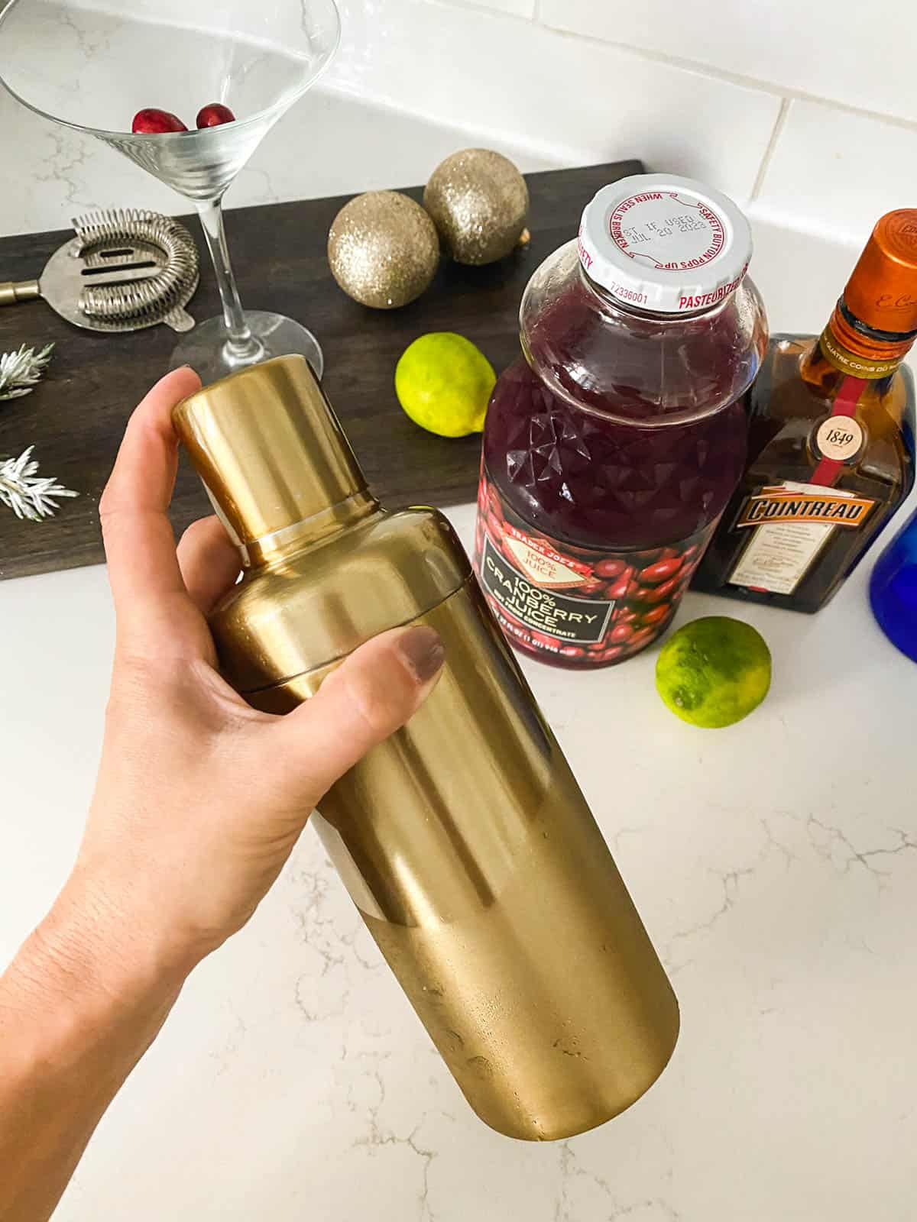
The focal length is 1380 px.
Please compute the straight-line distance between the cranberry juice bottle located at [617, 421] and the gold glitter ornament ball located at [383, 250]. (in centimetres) Straight line: 24.3 centimeters.
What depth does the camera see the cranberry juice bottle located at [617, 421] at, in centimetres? The depth is 50.9 centimeters.
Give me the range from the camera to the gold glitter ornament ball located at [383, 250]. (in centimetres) 70.1 centimeters, roughly.
